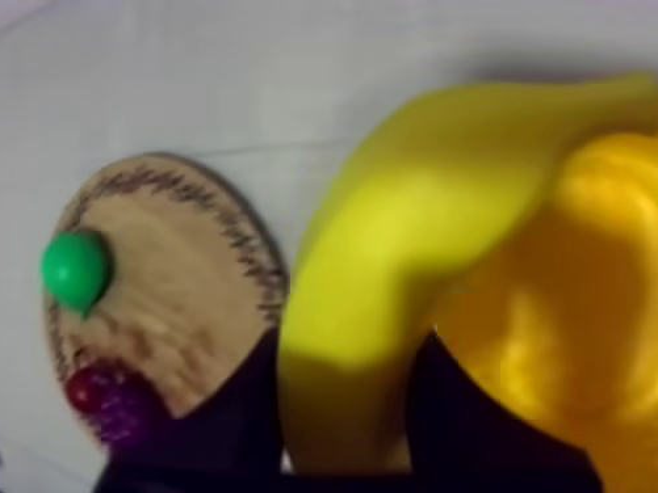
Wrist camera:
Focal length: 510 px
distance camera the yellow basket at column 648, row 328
10.6 in

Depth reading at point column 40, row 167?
19.3 in

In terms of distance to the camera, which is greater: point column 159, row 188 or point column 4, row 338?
Point column 4, row 338

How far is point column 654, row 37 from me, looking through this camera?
10.3 in

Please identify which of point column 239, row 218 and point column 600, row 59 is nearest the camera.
Point column 600, row 59

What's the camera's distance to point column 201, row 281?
15.7 in

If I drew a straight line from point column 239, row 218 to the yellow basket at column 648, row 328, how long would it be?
11.4 in

